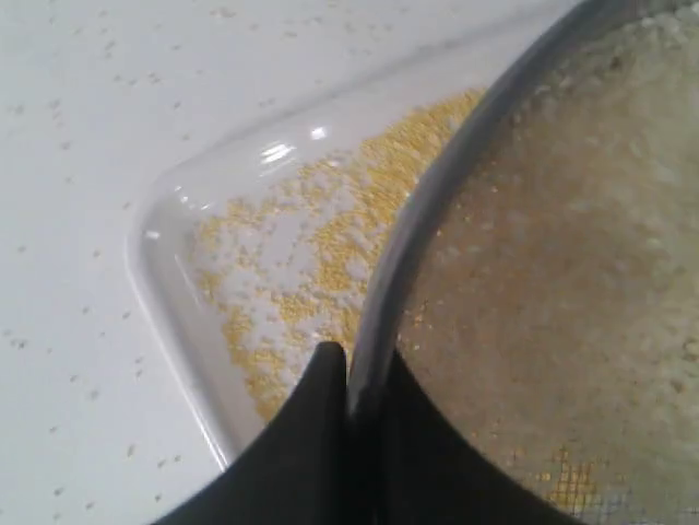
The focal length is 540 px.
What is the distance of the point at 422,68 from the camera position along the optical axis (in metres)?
0.219

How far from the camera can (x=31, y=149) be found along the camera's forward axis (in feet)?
0.667

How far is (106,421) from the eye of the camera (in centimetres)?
19.6

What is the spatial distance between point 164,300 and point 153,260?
0.015 metres

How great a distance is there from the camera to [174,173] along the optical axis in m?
0.204

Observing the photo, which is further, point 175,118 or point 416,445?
point 175,118

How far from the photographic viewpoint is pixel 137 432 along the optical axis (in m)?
0.196

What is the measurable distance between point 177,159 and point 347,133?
6.6cm

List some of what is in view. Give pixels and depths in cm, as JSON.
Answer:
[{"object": "white tray", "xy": [164, 236], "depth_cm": 20.1}]

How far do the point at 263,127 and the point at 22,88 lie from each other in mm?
91

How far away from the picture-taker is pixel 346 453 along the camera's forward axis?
88 millimetres

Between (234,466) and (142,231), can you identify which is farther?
(142,231)

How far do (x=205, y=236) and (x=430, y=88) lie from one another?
107 mm

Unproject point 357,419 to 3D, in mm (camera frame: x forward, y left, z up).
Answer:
(91, -2, -31)

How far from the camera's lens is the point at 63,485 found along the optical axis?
0.631 feet

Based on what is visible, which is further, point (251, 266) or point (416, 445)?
point (251, 266)

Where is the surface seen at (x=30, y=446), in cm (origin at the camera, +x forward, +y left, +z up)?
(19.3, 11.3, -7.4)

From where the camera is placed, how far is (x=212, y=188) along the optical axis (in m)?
0.205
